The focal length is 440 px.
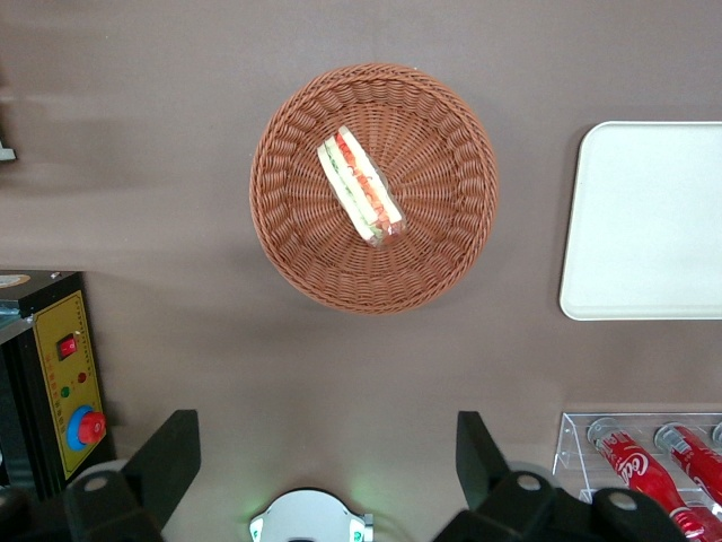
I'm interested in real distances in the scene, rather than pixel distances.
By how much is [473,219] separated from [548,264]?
0.475 feet

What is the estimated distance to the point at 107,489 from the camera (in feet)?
0.334

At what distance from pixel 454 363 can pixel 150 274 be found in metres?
0.446

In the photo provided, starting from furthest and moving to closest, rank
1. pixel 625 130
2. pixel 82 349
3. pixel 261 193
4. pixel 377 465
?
pixel 377 465 > pixel 82 349 > pixel 625 130 > pixel 261 193

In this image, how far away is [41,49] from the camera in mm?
516

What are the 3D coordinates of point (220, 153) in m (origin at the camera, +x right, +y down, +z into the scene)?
(-0.181, -0.156, 0.551)

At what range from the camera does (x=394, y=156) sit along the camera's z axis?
53.5 centimetres

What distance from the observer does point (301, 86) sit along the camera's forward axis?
530 mm

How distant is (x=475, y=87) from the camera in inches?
20.99

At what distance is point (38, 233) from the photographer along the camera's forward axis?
1.901ft

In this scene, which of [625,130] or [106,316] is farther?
[106,316]

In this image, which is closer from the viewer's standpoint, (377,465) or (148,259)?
(148,259)

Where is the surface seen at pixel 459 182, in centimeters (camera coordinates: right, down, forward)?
(12.0, -11.9, 55.0)

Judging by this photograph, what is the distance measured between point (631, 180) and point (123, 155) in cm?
65.4

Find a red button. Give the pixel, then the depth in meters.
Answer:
(89, 426), 0.600 meters

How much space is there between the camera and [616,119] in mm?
546

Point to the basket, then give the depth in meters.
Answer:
(451, 248), 0.559 meters

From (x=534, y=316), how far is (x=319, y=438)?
371 millimetres

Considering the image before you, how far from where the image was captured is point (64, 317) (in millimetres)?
556
